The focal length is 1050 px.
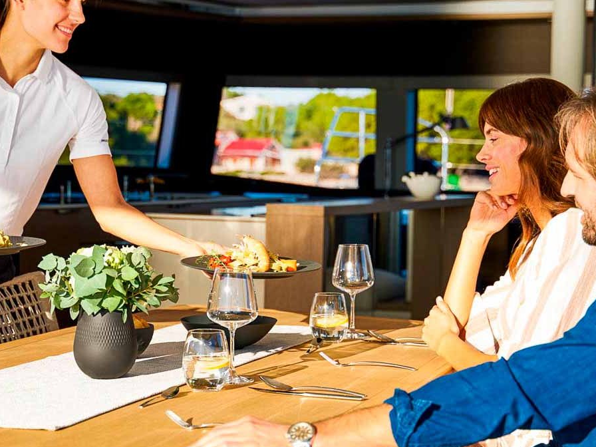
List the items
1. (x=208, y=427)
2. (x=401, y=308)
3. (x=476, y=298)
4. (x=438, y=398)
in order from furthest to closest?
(x=401, y=308), (x=476, y=298), (x=208, y=427), (x=438, y=398)

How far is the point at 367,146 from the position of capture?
370 inches

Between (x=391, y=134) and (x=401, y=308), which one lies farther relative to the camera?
(x=391, y=134)

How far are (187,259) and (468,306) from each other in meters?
0.70

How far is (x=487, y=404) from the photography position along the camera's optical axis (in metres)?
1.37

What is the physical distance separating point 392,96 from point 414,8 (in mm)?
778

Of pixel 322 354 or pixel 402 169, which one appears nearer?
pixel 322 354

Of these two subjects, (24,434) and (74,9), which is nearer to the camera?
(24,434)

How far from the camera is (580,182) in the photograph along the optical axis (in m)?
1.55

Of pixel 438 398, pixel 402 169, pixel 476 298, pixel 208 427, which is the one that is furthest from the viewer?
pixel 402 169

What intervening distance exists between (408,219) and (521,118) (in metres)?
4.32

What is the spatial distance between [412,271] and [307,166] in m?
2.93

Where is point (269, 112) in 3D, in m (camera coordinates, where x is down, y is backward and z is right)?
(-1.01, -9.54, -0.26)

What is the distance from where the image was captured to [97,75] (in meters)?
8.13

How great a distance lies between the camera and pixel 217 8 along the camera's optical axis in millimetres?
9226

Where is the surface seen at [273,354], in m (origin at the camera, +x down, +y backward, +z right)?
(0.30, -2.38, -0.06)

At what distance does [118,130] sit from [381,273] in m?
3.02

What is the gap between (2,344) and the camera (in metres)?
2.44

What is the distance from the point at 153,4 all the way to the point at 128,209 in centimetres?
576

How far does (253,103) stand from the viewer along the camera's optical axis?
9567 mm

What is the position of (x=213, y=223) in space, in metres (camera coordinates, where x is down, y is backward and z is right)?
(0.00, -5.76, -0.46)

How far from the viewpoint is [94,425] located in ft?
5.62

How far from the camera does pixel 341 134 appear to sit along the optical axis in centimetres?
940
